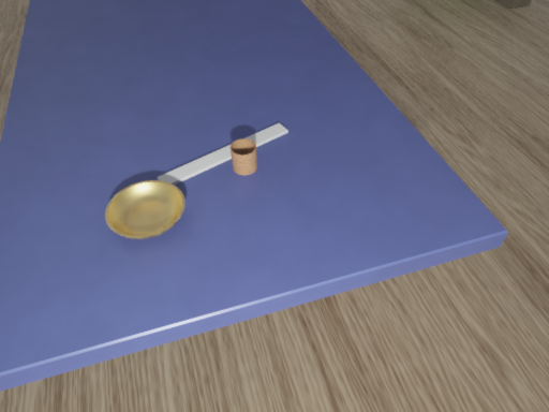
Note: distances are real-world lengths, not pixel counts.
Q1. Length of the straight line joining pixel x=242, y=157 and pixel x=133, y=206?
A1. 5.5 inches.

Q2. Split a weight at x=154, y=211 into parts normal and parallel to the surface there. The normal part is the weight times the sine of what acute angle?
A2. 90°.

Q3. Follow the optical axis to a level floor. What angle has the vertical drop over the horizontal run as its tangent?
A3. 47°.

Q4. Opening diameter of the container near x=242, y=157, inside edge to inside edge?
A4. 1.2 inches.

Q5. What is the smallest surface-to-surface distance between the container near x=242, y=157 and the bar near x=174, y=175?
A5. 0.3 inches.

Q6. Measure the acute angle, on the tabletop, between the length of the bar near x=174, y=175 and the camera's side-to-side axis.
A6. 36°.

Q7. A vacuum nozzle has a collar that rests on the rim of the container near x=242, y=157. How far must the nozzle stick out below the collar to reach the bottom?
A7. 1.0 inches.

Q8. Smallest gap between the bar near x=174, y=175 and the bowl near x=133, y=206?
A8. 0.5 inches.

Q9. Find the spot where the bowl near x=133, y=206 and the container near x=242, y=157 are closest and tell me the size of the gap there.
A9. 3.0 inches.

